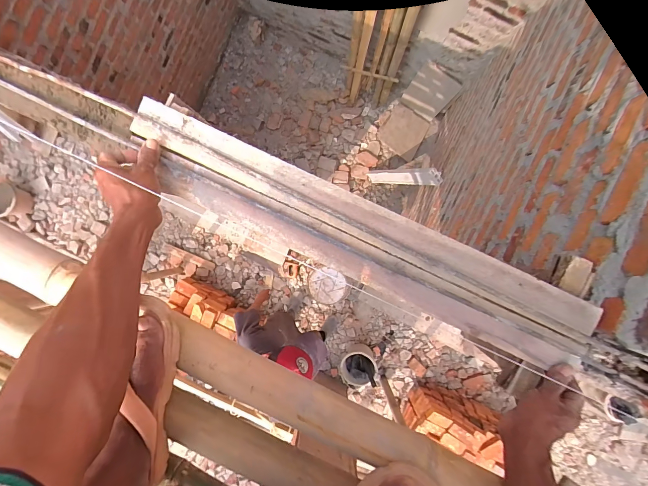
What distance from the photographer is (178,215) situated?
2446 mm

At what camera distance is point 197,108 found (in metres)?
2.45

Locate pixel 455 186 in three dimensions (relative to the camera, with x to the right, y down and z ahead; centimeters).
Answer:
(57.8, -24.7, 137.3)

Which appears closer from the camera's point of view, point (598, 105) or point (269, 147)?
point (598, 105)

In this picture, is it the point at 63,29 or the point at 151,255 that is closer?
the point at 63,29

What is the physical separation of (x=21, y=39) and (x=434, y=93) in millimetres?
2151

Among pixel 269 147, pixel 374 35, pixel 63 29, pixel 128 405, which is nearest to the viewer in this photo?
pixel 128 405

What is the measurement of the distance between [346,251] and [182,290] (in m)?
2.01

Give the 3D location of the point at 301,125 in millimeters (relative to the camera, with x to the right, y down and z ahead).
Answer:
(-168, -895, 2386)

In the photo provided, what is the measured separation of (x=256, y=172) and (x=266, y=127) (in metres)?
2.13

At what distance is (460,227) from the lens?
1.13 meters

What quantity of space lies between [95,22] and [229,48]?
3.734 ft

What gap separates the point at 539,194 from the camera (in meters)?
0.75

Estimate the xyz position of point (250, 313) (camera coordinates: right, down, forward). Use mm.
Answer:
(-330, 316, 1400)

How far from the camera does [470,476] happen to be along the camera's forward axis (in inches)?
15.59

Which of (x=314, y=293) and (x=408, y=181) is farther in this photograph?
(x=314, y=293)

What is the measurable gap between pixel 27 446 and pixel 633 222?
762 mm

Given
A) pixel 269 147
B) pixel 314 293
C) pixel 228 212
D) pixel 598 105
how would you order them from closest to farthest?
pixel 228 212 < pixel 598 105 < pixel 314 293 < pixel 269 147

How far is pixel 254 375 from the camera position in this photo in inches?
15.99

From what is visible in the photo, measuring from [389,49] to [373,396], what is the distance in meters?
2.33

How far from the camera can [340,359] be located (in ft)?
7.72

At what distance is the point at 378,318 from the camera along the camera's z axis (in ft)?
7.65

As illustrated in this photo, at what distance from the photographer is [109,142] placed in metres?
0.49
